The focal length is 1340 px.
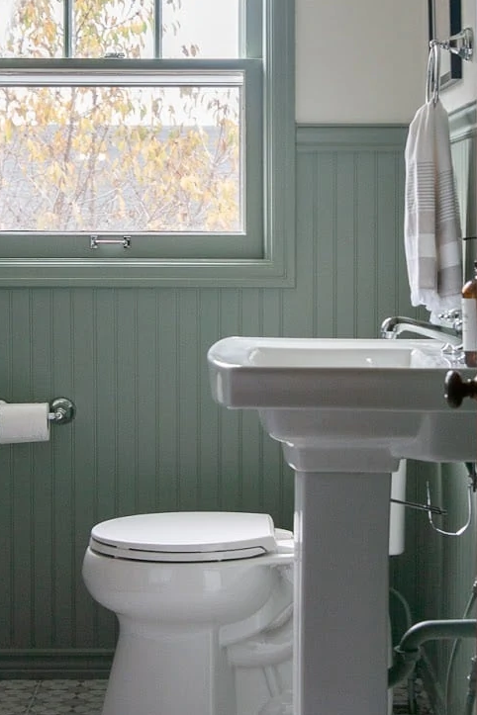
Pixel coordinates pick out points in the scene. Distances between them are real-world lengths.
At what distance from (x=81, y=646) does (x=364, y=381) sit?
1.72 m

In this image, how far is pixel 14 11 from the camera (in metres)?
3.64

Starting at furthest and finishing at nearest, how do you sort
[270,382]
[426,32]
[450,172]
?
1. [426,32]
2. [450,172]
3. [270,382]

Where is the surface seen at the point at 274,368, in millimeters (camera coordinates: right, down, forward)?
(60, 17, 2238)

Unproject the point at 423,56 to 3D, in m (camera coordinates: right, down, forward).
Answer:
(0.49, -0.80, 3.49)

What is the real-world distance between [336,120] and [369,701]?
168 centimetres

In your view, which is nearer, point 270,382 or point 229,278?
point 270,382

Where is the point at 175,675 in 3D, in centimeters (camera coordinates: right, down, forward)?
(-14, 72, 314)

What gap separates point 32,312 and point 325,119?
941 mm

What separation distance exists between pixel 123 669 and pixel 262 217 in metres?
1.24

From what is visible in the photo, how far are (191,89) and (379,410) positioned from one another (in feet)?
5.40

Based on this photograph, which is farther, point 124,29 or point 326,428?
point 124,29

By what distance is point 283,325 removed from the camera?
360 cm

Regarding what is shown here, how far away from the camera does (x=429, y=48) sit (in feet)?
10.9

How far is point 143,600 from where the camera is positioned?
3.06 m

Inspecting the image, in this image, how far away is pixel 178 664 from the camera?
3.13m

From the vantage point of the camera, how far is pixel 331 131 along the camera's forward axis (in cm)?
354

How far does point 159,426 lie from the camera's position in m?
3.62

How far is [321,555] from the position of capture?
240 cm

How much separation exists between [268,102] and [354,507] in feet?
4.99

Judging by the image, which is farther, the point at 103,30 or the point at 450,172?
the point at 103,30

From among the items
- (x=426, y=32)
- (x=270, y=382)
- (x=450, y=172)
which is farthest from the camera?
(x=426, y=32)

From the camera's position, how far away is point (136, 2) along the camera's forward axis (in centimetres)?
362
